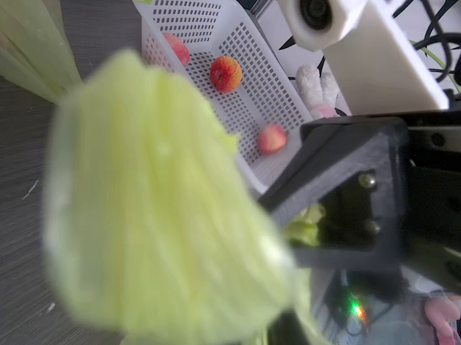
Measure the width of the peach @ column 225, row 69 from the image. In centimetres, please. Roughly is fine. 7 centimetres
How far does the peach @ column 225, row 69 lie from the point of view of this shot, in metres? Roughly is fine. 0.46 metres
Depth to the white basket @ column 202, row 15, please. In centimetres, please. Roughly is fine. 45 centimetres
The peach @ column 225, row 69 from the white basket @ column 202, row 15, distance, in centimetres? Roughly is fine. 11 centimetres
